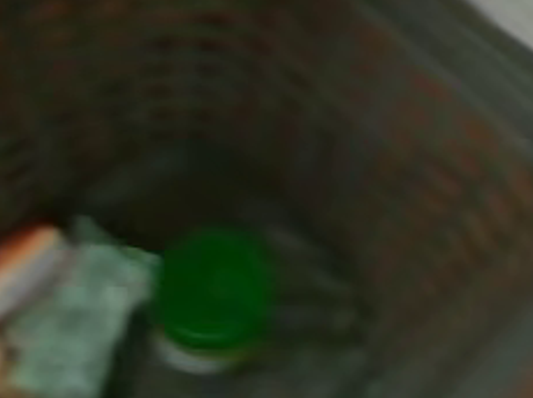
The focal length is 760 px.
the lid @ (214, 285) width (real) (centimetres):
7
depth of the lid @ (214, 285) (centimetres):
45
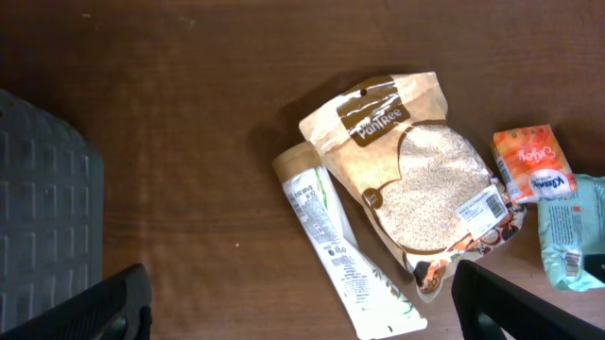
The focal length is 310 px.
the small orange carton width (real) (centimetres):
6
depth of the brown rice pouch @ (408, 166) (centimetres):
33
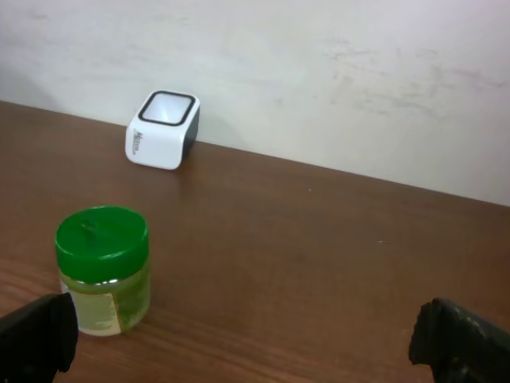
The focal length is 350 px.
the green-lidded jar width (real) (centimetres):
6
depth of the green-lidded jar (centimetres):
26
